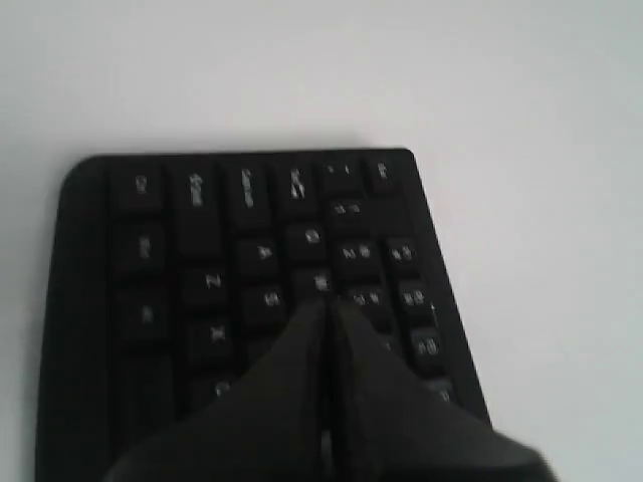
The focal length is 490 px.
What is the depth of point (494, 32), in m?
0.298
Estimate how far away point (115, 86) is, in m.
0.209
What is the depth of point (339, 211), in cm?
19.4
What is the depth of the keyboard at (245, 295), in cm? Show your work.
Real size ≈ 14.2 cm
Edge pixels: (46, 325), (444, 266)
Size in the image = √((444 - 46)² + (325 - 266)²) = 402 px
Depth = focal length × real size / size in the image = 490 × 14.2 / 402 = 17.3 cm
